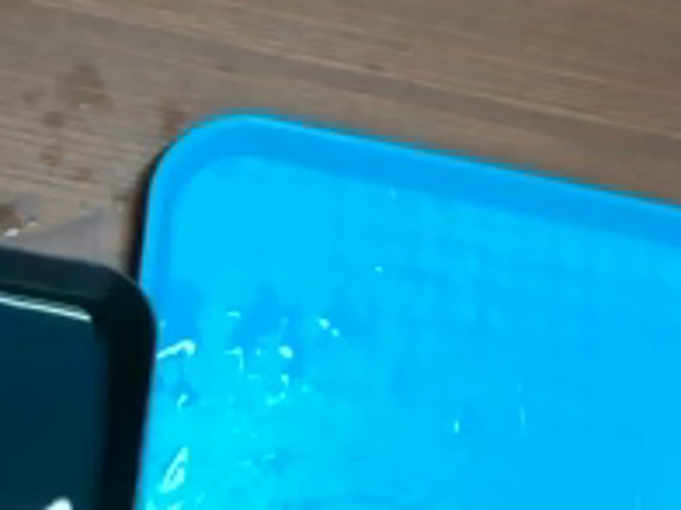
Question: Find the distance between point x=370, y=102 and point x=265, y=497.
[A] 0.098 m
[B] 0.190 m
Answer: B

Question: In this picture, how far from the camera is point x=467, y=494?
[A] 2.049 m
[B] 0.493 m
[C] 1.006 m
[D] 0.242 m
Answer: B

Question: Point x=373, y=331 is how far from the camera?
[A] 0.498 m
[B] 0.236 m
Answer: A

Question: Check if point x=265, y=497 is closer to camera than point x=620, y=348.
[A] Yes
[B] No
Answer: A

Question: What's the z-distance of point x=370, y=102 from the camera?
[A] 0.805 m
[B] 0.536 m
[C] 0.356 m
Answer: B

